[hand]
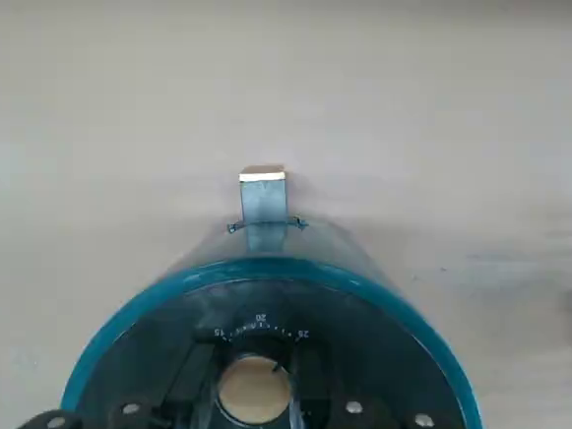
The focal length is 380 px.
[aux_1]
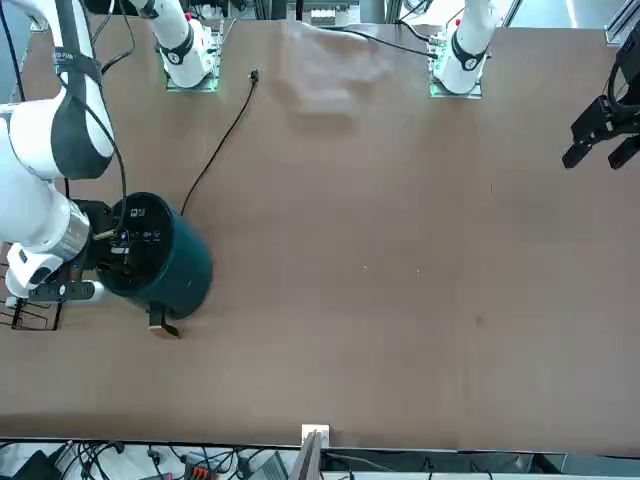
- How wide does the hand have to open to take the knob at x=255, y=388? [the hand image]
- 3.0 centimeters
